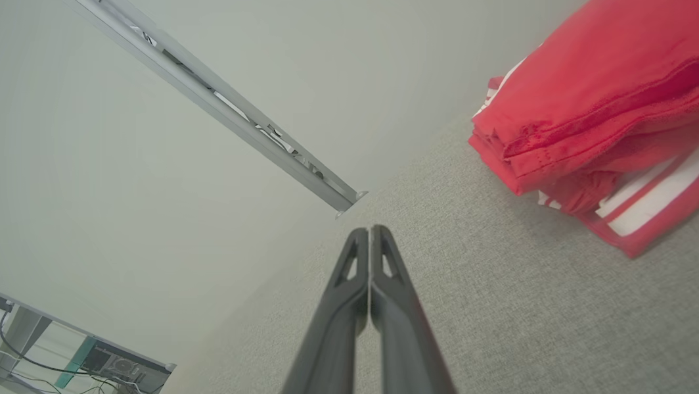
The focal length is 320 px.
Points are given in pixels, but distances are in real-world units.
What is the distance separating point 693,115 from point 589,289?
0.089 metres

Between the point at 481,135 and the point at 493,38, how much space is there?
49.9 cm

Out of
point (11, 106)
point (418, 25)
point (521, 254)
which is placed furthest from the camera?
point (11, 106)

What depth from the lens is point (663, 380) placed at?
11.3 centimetres

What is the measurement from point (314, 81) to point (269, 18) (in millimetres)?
133

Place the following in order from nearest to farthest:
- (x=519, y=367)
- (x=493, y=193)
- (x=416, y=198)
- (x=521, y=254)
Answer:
(x=519, y=367)
(x=521, y=254)
(x=493, y=193)
(x=416, y=198)

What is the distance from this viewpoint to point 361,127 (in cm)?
71.4

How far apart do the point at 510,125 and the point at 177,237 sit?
905 mm

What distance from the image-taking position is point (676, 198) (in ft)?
0.449

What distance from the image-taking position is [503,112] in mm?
194

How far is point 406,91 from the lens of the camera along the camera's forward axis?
0.665 meters

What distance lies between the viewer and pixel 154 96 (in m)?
0.682

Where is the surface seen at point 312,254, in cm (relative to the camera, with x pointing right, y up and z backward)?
(-5.3, -8.3, -45.8)

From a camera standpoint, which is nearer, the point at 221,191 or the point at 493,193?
the point at 493,193

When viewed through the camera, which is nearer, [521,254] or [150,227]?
[521,254]

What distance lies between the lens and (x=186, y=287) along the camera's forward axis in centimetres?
97.3

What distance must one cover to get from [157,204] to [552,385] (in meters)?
0.889

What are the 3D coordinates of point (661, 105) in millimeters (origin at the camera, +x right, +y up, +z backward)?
(137, 41, -132)

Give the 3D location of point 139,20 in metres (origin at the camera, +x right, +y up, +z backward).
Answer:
(-0.389, 0.327, -0.615)

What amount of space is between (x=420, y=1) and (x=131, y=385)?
2.011 metres

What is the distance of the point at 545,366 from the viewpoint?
147 millimetres

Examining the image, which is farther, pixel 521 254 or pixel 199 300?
pixel 199 300

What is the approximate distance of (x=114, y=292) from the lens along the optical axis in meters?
0.988
